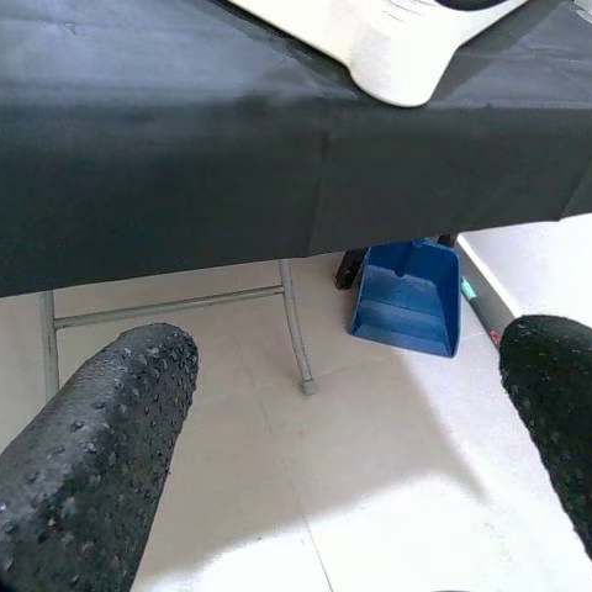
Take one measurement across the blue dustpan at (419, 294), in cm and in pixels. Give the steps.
Actual size ~ 21.1 cm
Edges: (358, 283), (460, 302)
Apparent size = sqrt((460 - 358)**2 + (302 - 283)**2) = 104 px
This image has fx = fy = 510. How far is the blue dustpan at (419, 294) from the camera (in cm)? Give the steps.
Depth = focal length * actual size / apparent size = 510 * 21.1 / 104 = 103.5 cm
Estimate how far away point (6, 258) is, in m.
0.261
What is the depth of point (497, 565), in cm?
86.4
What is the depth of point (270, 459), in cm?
87.8
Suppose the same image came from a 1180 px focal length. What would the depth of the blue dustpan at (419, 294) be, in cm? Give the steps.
Depth = focal length * actual size / apparent size = 1180 * 21.1 / 104 = 239.4 cm
